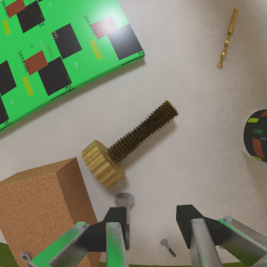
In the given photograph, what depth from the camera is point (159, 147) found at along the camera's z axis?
24.4 cm

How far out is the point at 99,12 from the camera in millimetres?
216

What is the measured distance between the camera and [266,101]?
24.1 centimetres

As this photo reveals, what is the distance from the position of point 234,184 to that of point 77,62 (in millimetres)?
230

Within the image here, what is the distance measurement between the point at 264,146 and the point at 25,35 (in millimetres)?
279

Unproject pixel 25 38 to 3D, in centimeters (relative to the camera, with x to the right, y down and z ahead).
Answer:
(-12.3, -10.9, 21.6)

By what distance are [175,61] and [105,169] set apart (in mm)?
140

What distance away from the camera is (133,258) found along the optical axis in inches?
10.03

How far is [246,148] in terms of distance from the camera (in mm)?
231

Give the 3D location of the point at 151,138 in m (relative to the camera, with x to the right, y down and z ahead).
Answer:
(0.020, 0.006, 0.243)

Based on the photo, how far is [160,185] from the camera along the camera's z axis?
9.74 inches

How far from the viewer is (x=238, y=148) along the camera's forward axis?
0.245 meters

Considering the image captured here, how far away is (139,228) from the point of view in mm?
251

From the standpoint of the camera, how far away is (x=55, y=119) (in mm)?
240

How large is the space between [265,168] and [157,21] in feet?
0.734

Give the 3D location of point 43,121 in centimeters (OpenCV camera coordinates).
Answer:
(-10.3, -1.4, 24.0)
